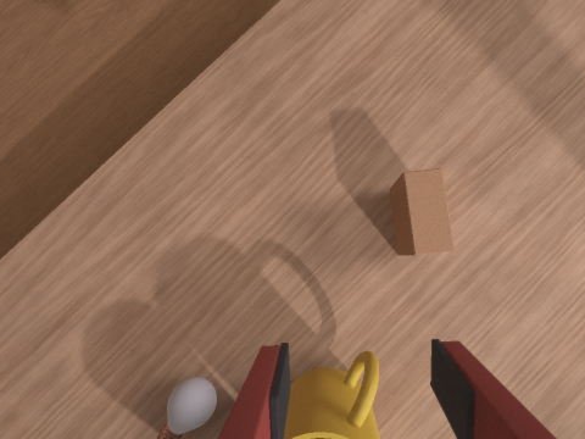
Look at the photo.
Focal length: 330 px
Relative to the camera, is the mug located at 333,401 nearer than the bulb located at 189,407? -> yes
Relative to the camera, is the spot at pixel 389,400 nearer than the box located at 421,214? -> no
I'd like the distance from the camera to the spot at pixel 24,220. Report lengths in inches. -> approximately 24.2 inches
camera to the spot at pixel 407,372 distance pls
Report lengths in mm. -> approximately 282 millimetres
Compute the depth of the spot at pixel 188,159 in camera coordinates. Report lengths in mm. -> approximately 332 millimetres
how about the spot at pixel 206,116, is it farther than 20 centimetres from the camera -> yes
